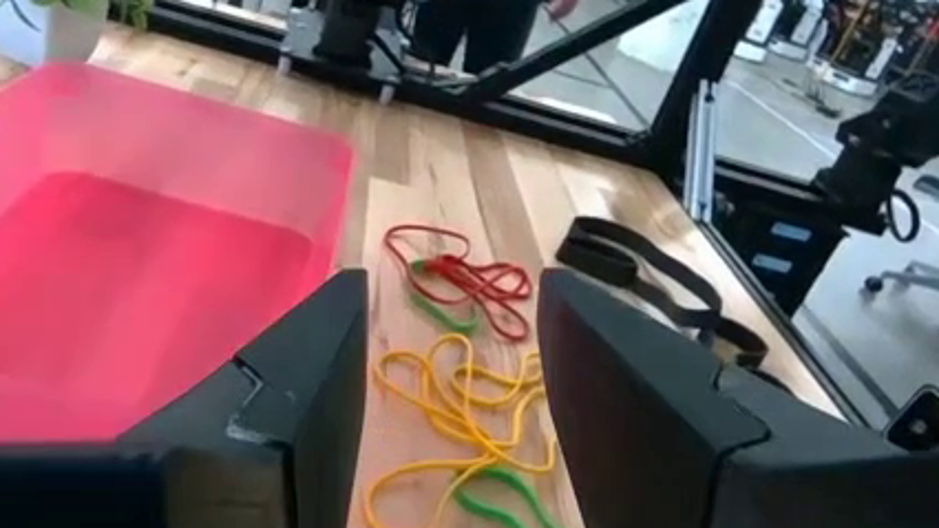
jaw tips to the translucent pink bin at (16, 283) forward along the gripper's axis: 20.6 cm
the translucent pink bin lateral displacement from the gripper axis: left: 19.6 cm
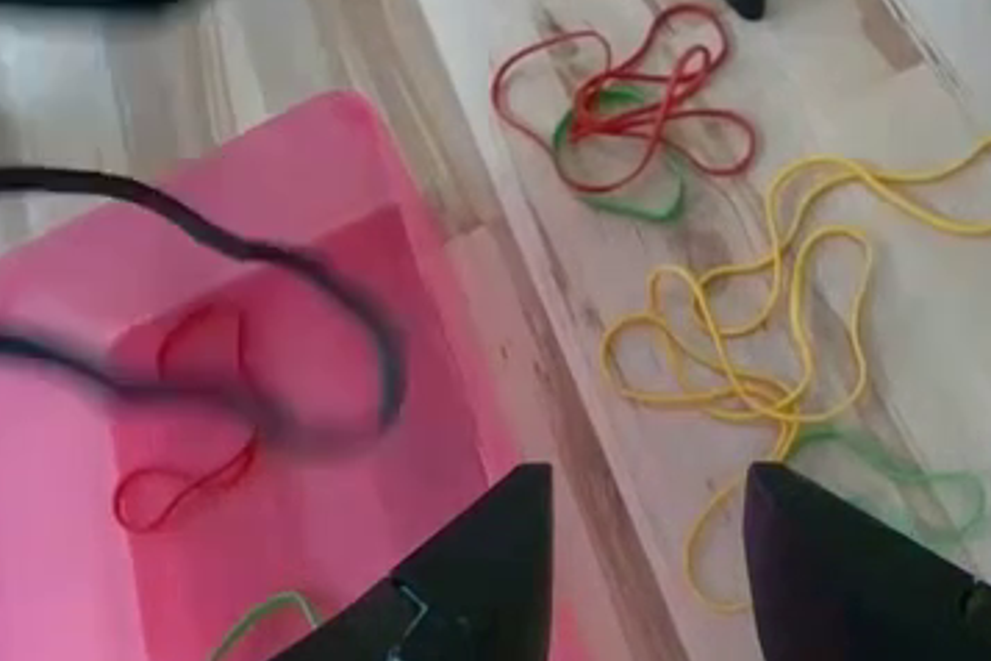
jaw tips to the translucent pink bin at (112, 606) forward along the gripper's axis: 20.6 cm
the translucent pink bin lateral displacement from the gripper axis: left: 20.1 cm
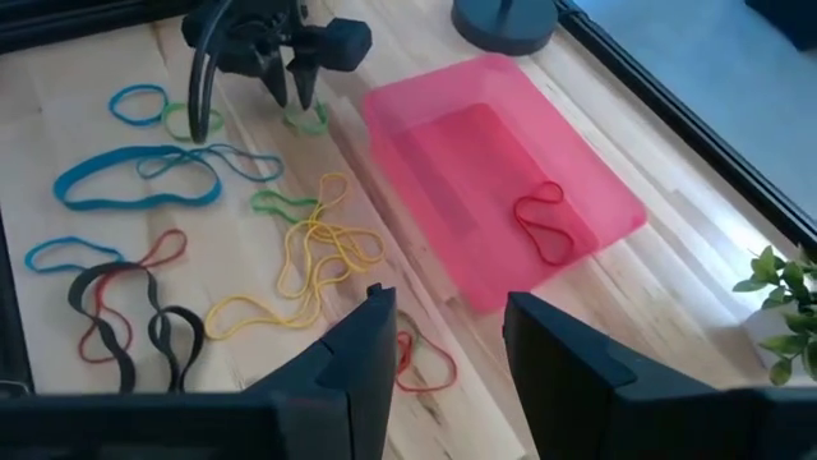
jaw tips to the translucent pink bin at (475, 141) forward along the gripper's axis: 39.9 cm
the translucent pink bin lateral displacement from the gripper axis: right: 5.7 cm
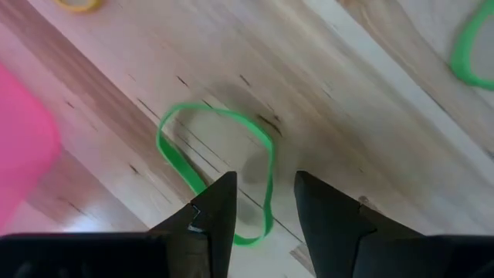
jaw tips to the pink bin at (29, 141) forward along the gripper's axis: 2.3 cm
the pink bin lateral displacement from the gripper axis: left: 12.3 cm
